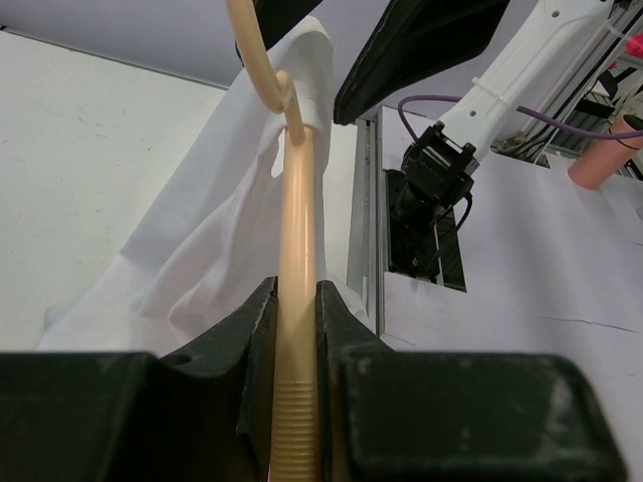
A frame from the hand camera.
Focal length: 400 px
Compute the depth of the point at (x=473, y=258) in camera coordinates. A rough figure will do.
0.58 m

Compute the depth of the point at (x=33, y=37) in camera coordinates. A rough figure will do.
0.68 m

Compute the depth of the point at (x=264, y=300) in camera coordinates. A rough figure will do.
0.12 m

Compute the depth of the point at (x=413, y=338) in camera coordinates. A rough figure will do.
0.46 m

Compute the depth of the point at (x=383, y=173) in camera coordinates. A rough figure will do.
0.64 m

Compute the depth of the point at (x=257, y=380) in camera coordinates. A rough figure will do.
0.08 m

